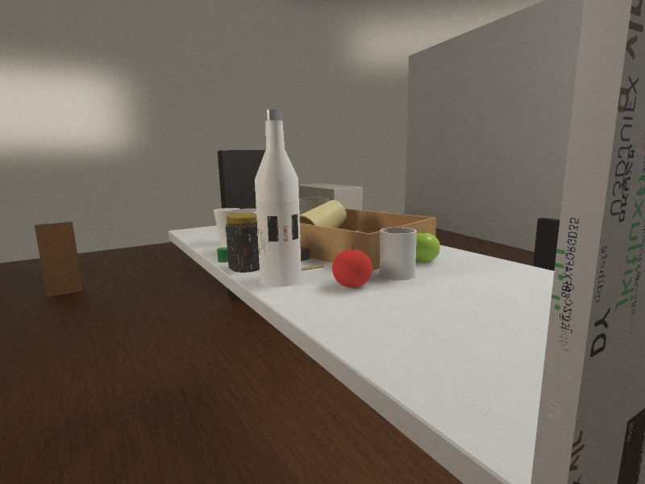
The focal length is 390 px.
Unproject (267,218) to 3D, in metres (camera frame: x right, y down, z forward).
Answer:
(-0.094, -0.041, 0.668)

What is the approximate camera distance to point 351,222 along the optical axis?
111.9 centimetres

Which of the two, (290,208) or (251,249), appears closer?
(290,208)

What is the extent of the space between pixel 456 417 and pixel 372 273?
1.402ft

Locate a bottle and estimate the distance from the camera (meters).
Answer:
[277, 210], 0.662 meters

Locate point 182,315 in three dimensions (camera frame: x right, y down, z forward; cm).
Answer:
(-96.0, 50.6, 268.9)

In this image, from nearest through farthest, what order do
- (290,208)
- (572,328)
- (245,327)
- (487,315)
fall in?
(572,328) < (487,315) < (290,208) < (245,327)

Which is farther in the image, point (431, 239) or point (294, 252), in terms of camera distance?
point (431, 239)

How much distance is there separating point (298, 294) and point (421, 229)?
0.38 m

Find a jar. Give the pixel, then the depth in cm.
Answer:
(243, 242), 76.3 cm

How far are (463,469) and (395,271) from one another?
427mm

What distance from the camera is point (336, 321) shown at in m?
0.54

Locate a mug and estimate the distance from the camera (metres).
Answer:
(397, 253), 0.704 metres

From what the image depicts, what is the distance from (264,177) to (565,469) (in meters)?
0.55

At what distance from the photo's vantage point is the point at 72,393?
71.49 inches

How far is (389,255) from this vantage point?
27.99 inches

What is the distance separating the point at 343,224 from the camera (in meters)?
1.14

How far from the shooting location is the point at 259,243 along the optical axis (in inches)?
27.37

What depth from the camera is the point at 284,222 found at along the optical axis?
2.194ft

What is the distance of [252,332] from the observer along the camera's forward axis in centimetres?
240.7
